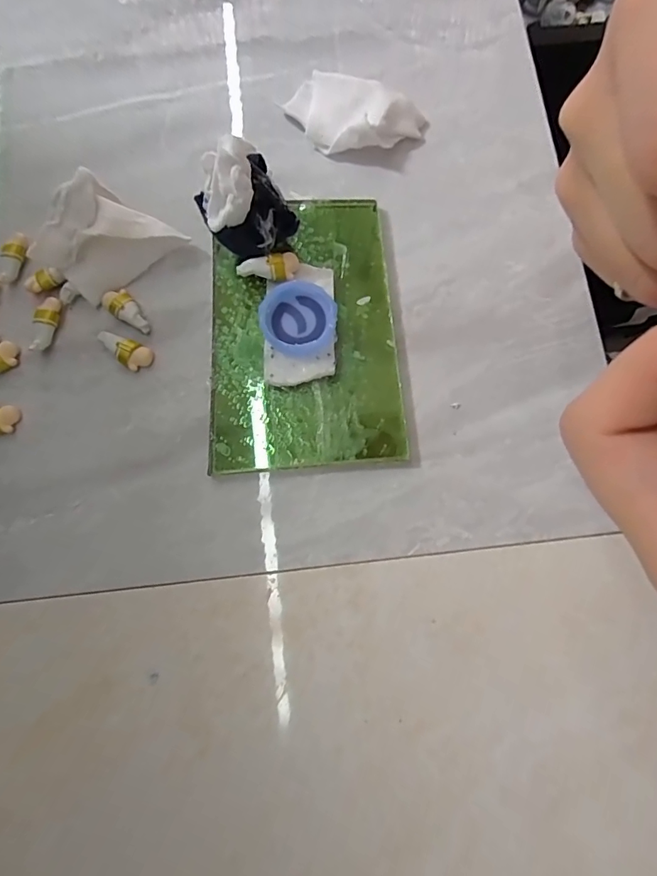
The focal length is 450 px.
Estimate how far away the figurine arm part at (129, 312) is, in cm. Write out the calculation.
Edge pixels: (106, 293), (150, 333)
True size ≈ 2.2 cm
Apparent size = √((150 - 106)² + (333 - 293)²) = 59 px
Distance from the camera = focal length × true size / apparent size = 450 × 2.2 / 59 = 16.8 cm
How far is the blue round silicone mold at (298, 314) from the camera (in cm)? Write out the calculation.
Edge pixels: (297, 280), (297, 359)
True size ≈ 2.8 cm
Apparent size = 359 - 280 = 79 px
Distance from the camera = focal length × true size / apparent size = 450 × 2.8 / 79 = 15.9 cm
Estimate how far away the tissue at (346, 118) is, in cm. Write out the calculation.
Edge pixels: (282, 106), (424, 134)
True size ≈ 5.7 cm
Apparent size = √((424 - 282)² + (134 - 106)²) = 145 px
Distance from the camera = focal length × true size / apparent size = 450 × 5.7 / 145 = 17.7 cm
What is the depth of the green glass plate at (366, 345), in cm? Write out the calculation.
Edge pixels: (309, 199), (309, 468)
True size ≈ 9.9 cm
Apparent size = 468 - 199 = 269 px
Distance from the camera = focal length × true size / apparent size = 450 × 9.9 / 269 = 16.6 cm
